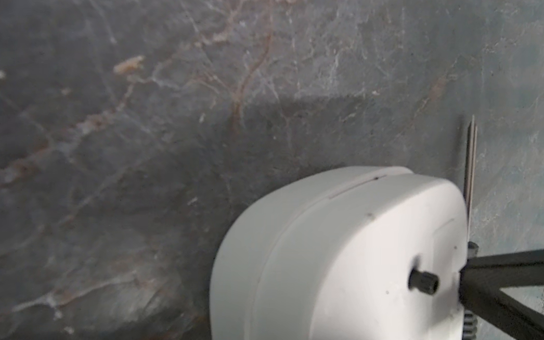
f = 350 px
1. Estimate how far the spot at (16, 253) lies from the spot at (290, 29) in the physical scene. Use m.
0.090 m
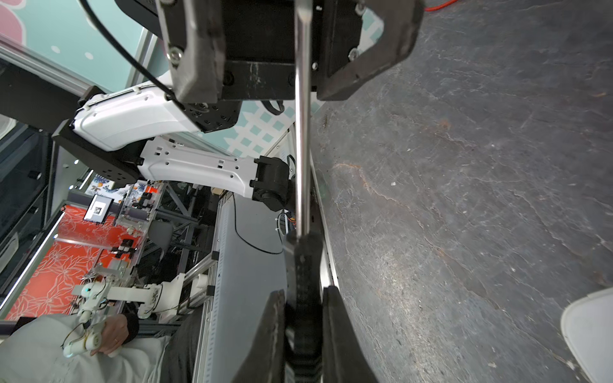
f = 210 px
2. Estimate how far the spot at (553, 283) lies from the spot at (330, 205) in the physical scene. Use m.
0.312 m
